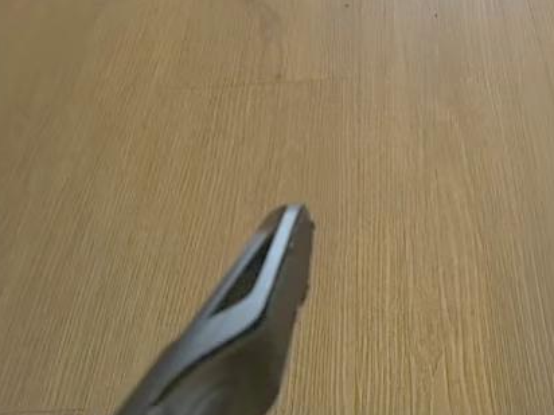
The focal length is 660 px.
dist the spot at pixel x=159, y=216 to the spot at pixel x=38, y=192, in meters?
About 0.116 meters.
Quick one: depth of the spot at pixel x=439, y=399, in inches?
About 16.7 inches.
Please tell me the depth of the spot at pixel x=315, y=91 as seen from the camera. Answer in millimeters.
About 612 millimeters.
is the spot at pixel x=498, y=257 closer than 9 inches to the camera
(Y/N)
N.
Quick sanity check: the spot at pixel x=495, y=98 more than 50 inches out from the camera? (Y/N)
N.
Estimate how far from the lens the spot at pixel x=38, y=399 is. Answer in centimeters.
About 50.1 centimeters.
